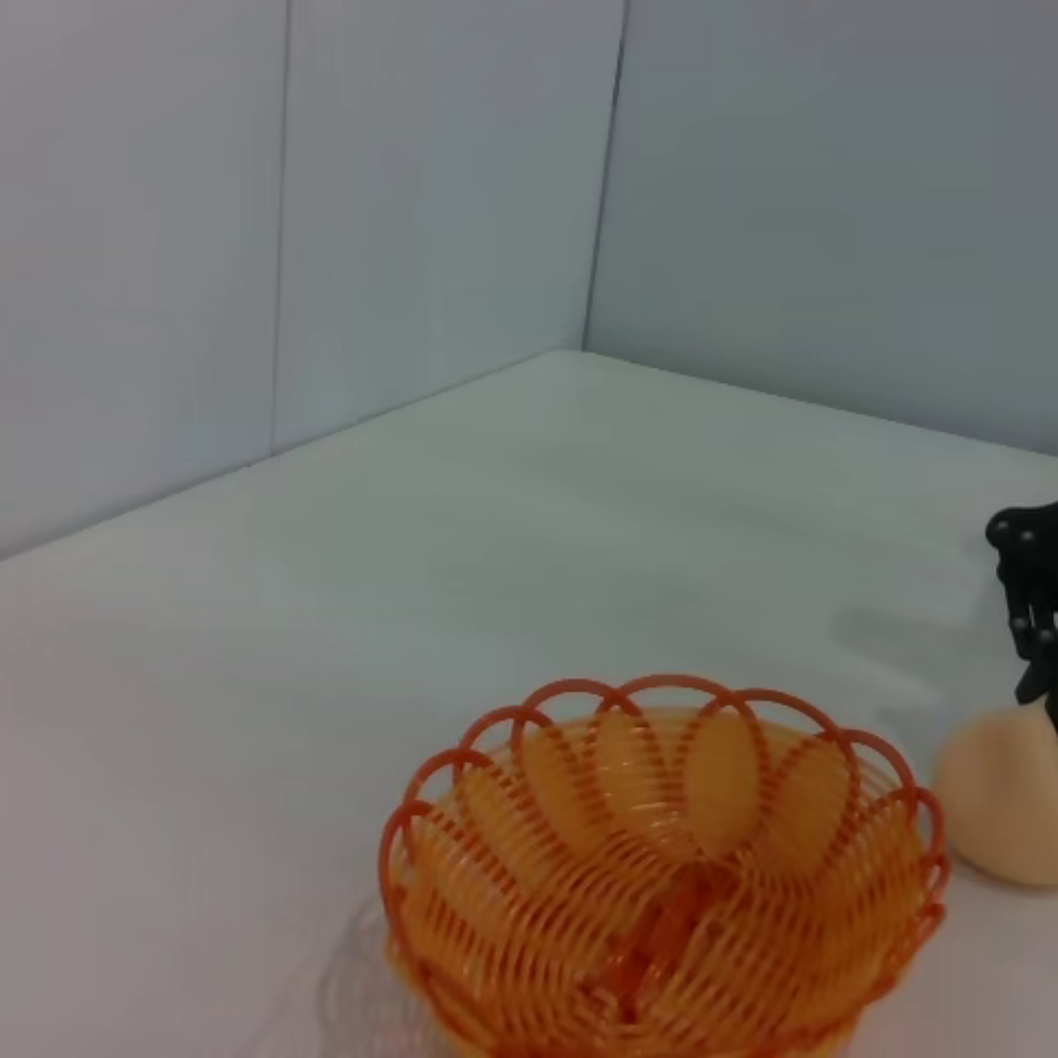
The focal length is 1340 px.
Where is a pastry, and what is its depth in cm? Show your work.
Location: (1030, 799)
Edge pixels: (1018, 709), (1048, 890)
Size in the image = sqrt((1048 - 1018)^2 + (890 - 709)^2) = 183 px
Actual size: about 5.7 cm
Depth = focal length * actual size / size in the image = 1340 * 5.7 / 183 = 41.7 cm
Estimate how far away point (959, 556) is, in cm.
70.3
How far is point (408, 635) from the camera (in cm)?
53.6
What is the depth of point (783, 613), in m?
0.60
